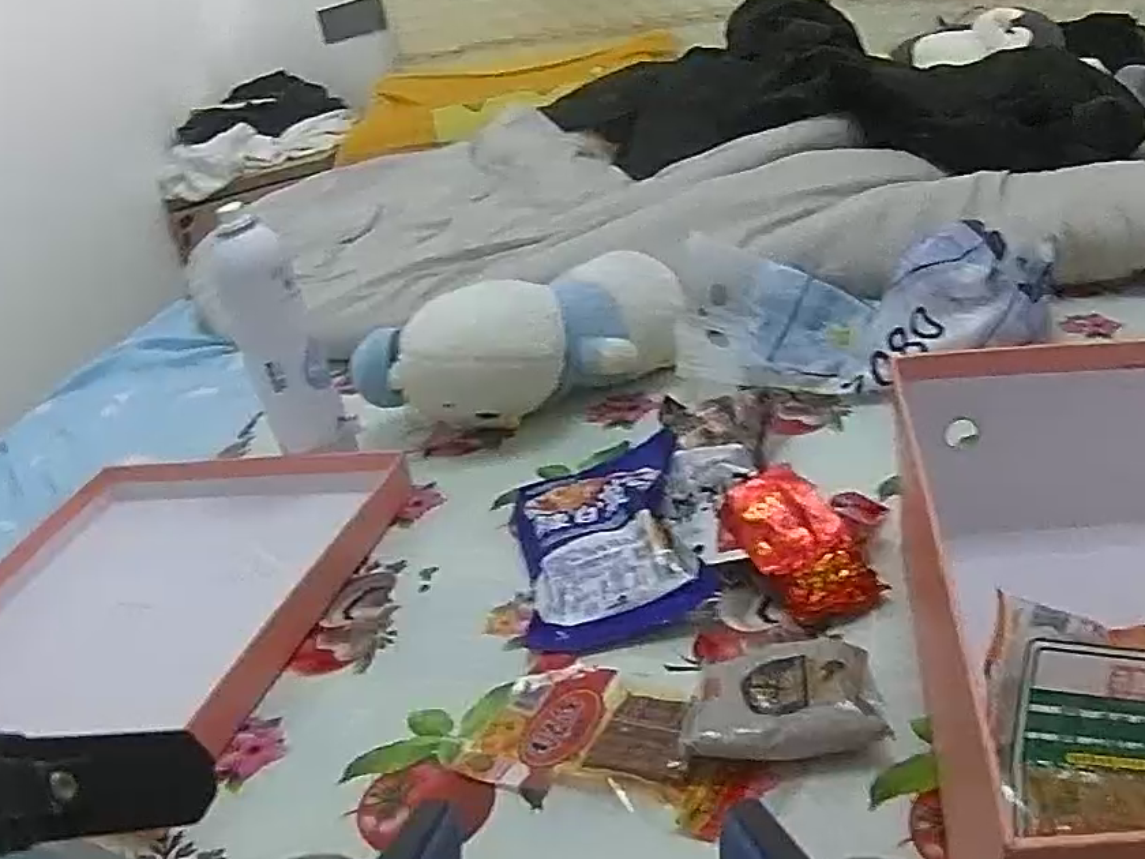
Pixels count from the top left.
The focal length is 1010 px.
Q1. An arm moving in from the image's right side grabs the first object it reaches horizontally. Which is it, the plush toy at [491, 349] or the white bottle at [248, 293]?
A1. the plush toy

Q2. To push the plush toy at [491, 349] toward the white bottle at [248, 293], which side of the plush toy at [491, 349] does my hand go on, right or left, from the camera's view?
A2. right

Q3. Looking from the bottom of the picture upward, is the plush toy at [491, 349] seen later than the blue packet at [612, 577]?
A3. yes

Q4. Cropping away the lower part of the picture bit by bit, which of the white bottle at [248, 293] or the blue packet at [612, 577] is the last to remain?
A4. the white bottle

